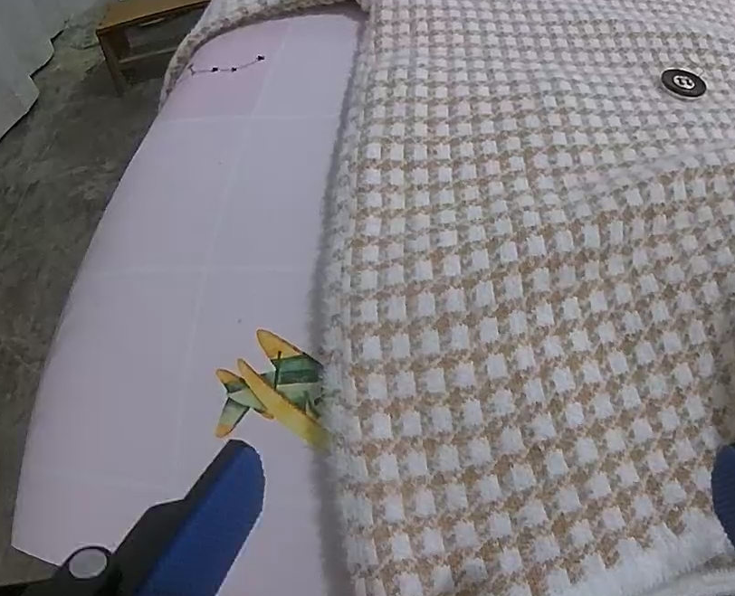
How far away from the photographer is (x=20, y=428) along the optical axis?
0.736 meters

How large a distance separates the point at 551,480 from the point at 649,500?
0.106 feet

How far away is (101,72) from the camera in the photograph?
3.954 ft

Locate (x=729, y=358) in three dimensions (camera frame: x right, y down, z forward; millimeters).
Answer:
(119, 21, 157)

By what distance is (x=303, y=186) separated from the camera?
0.873 ft

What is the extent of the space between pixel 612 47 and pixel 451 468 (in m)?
0.248

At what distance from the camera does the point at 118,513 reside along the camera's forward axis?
0.189 metres

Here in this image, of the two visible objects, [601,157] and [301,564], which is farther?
[601,157]

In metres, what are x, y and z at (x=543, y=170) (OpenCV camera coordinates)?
(0.072, -0.054, 0.220)

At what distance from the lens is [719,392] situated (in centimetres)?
15.5

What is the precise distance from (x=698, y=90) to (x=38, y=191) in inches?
45.69

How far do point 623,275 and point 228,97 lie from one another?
24.3cm

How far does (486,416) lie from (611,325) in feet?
0.180

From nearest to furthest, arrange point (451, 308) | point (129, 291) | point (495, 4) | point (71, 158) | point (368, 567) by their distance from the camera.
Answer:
point (368, 567) < point (451, 308) < point (129, 291) < point (495, 4) < point (71, 158)

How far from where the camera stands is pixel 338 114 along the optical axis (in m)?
0.291

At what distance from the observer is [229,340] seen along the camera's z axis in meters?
0.224

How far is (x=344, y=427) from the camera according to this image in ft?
0.598

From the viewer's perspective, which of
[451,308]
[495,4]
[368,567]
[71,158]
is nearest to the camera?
[368,567]

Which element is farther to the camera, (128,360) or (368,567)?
(128,360)

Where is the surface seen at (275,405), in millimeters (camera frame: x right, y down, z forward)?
(-36, 40, 208)

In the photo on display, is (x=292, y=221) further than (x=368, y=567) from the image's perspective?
Yes

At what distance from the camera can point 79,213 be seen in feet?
3.124
